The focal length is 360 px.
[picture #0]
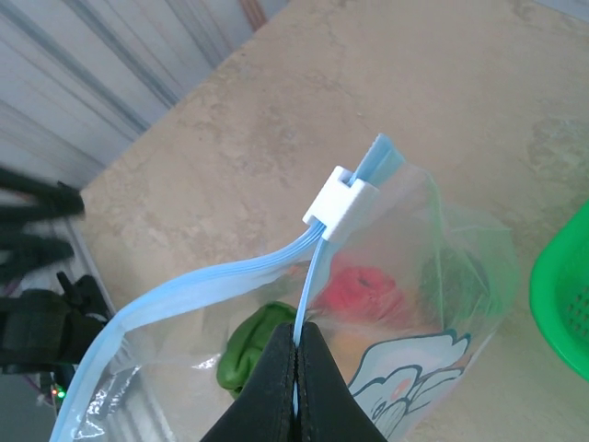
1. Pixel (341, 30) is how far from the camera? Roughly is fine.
57 centimeters
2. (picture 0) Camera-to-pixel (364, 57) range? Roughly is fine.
53 centimeters
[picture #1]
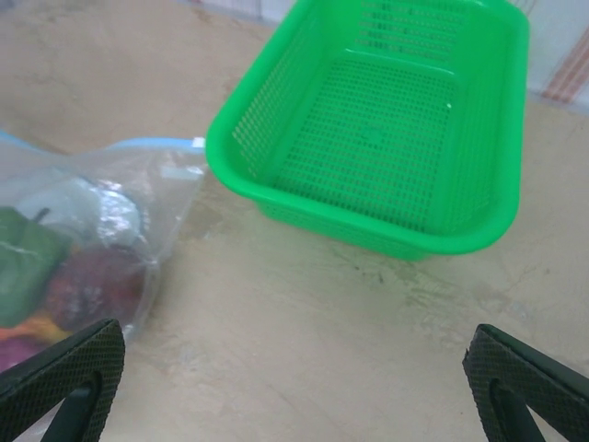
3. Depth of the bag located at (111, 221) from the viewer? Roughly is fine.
32 centimeters
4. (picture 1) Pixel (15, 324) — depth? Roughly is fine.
27 centimeters
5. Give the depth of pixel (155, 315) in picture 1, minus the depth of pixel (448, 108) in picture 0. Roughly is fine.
-12 centimeters
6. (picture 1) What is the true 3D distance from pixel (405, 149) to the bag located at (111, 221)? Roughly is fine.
33 centimeters
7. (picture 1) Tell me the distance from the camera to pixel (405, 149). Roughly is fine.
43 centimeters
